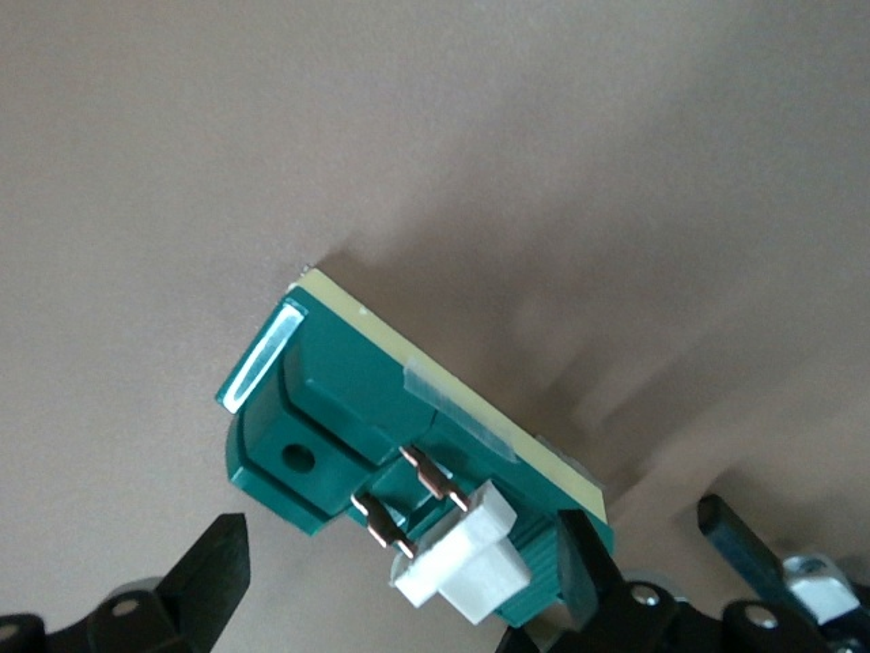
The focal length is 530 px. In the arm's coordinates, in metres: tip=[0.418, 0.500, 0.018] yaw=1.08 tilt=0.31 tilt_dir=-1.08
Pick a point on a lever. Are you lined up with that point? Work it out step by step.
Lever: at (462, 565)
Where the gripper would land: (403, 520)
Offset right in the picture ≈ 0.020 m
Offset up in the picture ≈ 0.006 m (measured parallel to the ground, though from here the point appears below the landing spot)
Picture right, in the arm's axes = (cos(yaw), sin(yaw)) = (cos(1.08), sin(1.08)) = (0.471, 0.882)
Picture up, in the arm's axes = (-sin(yaw), cos(yaw)) = (-0.882, 0.471)
Move = offset right * picture right + offset up * picture up = 0.020 * (0.471, 0.882) + 0.006 * (-0.882, 0.471) = (0.004, 0.020) m
Goal = tip + move = (0.418, 0.500) + (0.004, 0.020) = (0.422, 0.520) m
Distance to move = sqrt(0.004^2 + 0.020^2) = 0.02040 m
Lined up (within 0.02 m)? 0.02040 >= 0.02, so no
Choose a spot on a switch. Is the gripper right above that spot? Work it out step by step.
Switch: at (381, 422)
Where the gripper would land: (403, 520)
Offset right in the picture ≈ 0.000 m
Offset up in the picture ≈ 0.047 m
Picture right, in the arm's axes = (cos(yaw), sin(yaw)) = (cos(1.08), sin(1.08)) = (0.471, 0.882)
Picture up, in the arm's axes = (-sin(yaw), cos(yaw)) = (-0.882, 0.471)
Move = offset right * picture right + offset up * picture up = 0.000 * (0.471, 0.882) + 0.047 * (-0.882, 0.471) = (-0.041, 0.022) m
Goal = tip + move = (0.418, 0.500) + (-0.041, 0.022) = (0.377, 0.522) m
Distance to move = sqrt((-0.041)^2 + 0.022^2) = 0.047 m
Lined up (within 0.02 m)? 0.047 >= 0.02, so no
